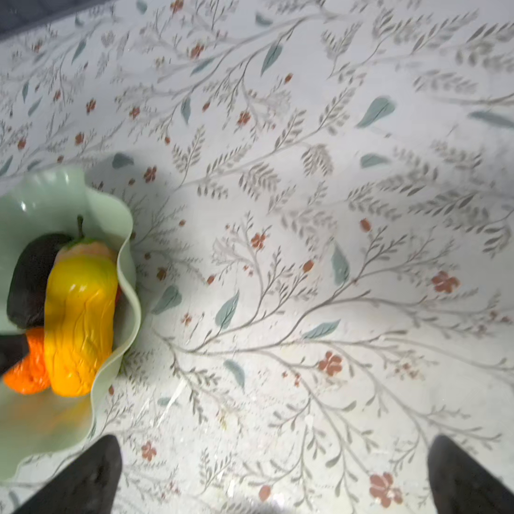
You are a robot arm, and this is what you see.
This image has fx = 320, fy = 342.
(1) Sweeping sideways from the photo's centre, which direction gets you to the dark avocado at pixel (x=37, y=256) before you hit the edge, left or right?
Solution: Left.
(2) Seen from the camera, would moving rightward make the gripper's sideways miss of the dark avocado at pixel (x=37, y=256) worse?
Solution: Yes.
